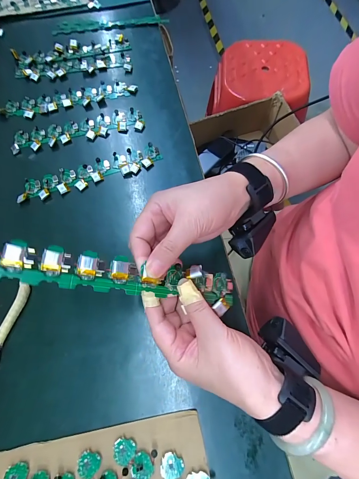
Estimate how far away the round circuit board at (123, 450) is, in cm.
27.5
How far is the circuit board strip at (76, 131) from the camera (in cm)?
43.0
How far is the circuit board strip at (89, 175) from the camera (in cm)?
40.0
